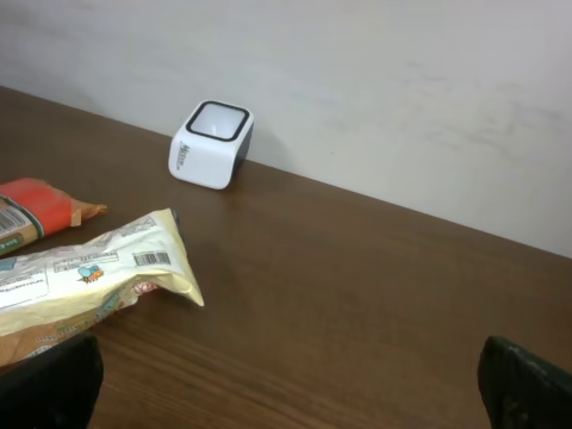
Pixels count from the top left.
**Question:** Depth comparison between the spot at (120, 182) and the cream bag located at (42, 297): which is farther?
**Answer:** the spot at (120, 182)

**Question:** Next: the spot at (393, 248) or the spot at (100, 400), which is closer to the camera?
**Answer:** the spot at (100, 400)

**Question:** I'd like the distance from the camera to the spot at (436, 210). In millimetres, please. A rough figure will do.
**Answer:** 616 millimeters

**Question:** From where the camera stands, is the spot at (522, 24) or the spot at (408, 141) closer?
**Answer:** the spot at (522, 24)

